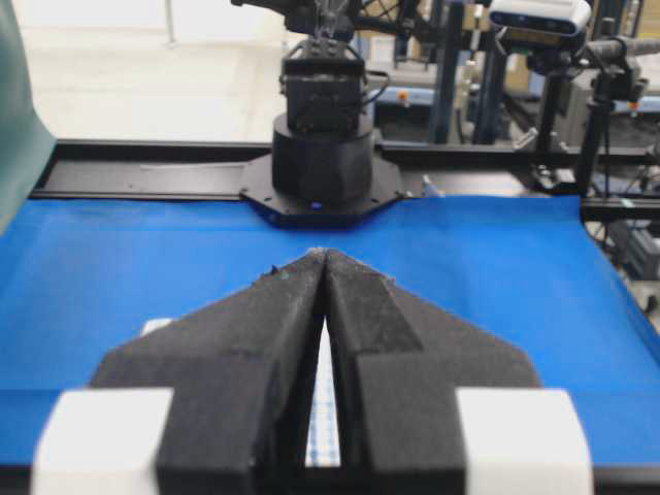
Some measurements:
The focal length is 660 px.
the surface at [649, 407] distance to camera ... 54.6 cm
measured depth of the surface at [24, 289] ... 67.6 cm
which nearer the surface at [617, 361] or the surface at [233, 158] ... the surface at [617, 361]
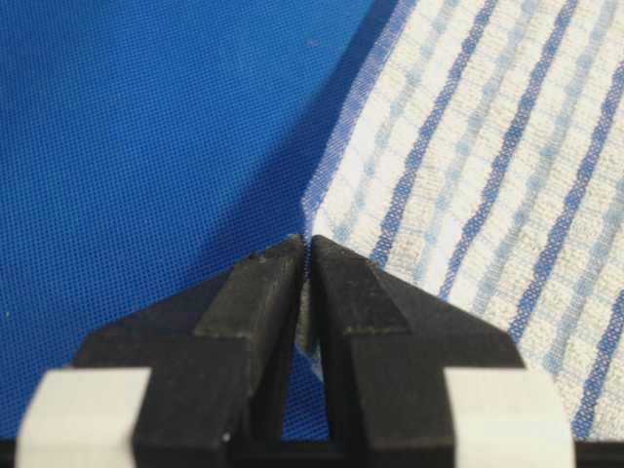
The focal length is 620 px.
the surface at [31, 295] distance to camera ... 19.1 cm
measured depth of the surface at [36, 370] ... 18.7 cm
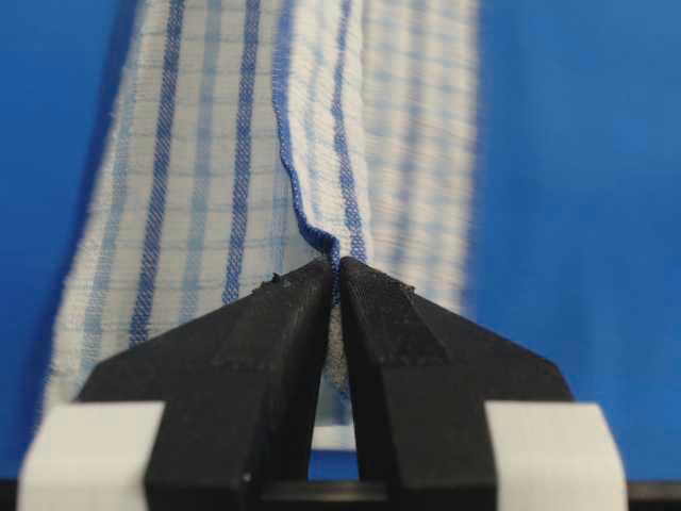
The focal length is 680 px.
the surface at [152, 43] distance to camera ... 24.2 cm
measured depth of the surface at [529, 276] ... 25.5 cm
